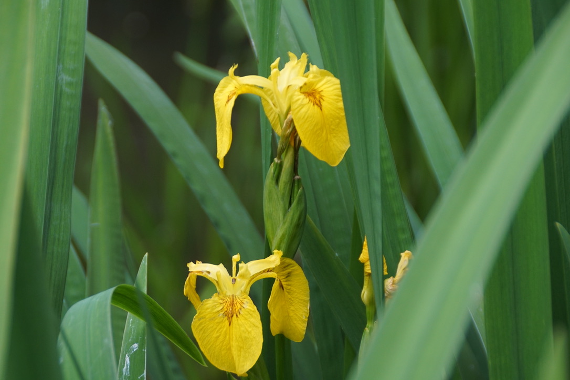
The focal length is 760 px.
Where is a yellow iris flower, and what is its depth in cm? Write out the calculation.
Location: (292, 99)
Edges: (214, 92), (345, 117)
Size in pixels = sqrt((345 - 214)^2 + (117 - 92)^2) = 133 px
Physical size ≈ 7.6 cm
Depth = focal length * physical size / size in pixels = 760 * 7.6 / 133 = 43.4 cm
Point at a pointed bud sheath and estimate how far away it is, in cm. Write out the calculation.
Location: (284, 206)
Edges: (285, 152), (285, 255)
Size in pixels = 255 - 152 = 103 px
Physical size ≈ 5.8 cm
Depth = focal length * physical size / size in pixels = 760 * 5.8 / 103 = 42.8 cm
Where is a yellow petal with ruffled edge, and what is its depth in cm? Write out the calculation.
Location: (227, 105)
Edges: (219, 166), (244, 76)
Size in pixels = sqrt((244 - 219)^2 + (166 - 76)^2) = 93 px
Physical size ≈ 5.5 cm
Depth = focal length * physical size / size in pixels = 760 * 5.5 / 93 = 44.9 cm
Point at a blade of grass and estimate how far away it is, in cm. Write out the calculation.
Location: (106, 221)
Edges: (99, 99), (117, 352)
Size in pixels = sqrt((117 - 99)^2 + (352 - 99)^2) = 254 px
Physical size ≈ 17.5 cm
Depth = focal length * physical size / size in pixels = 760 * 17.5 / 254 = 52.4 cm
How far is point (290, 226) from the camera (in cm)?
41.4
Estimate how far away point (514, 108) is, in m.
0.271
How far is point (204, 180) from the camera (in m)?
0.574
